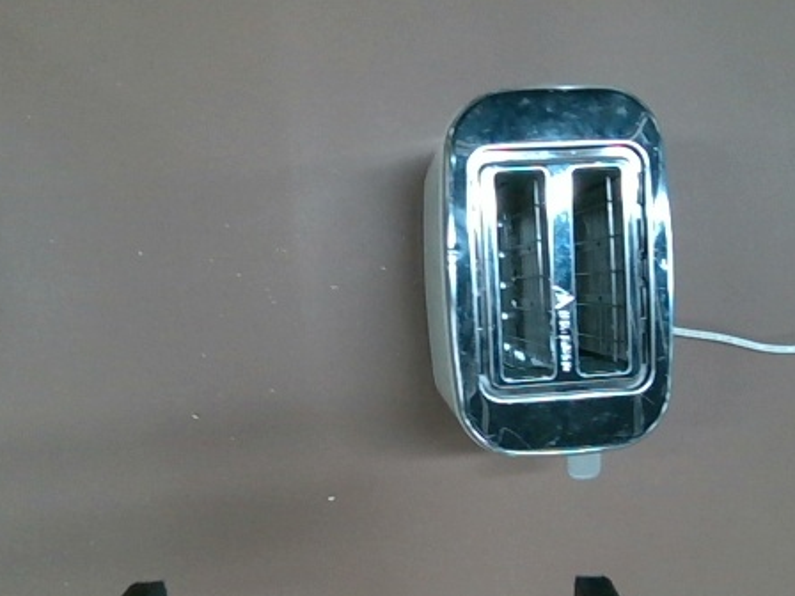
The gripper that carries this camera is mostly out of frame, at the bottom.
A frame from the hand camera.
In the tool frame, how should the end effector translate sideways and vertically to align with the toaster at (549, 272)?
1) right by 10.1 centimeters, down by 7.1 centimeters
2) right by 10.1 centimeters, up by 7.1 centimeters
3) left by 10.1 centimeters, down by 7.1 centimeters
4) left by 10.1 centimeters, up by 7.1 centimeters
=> 2
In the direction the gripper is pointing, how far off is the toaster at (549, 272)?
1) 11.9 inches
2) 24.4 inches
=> 1
